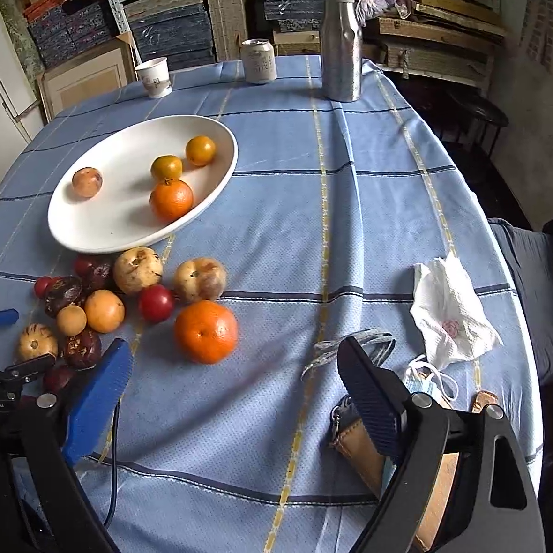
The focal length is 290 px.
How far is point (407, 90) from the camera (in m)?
1.084
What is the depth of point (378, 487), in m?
0.128
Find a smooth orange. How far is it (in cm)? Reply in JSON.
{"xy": [204, 327], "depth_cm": 19.6}
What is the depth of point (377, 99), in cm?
40.1
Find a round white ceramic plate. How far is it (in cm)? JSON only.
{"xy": [115, 220], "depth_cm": 32.0}
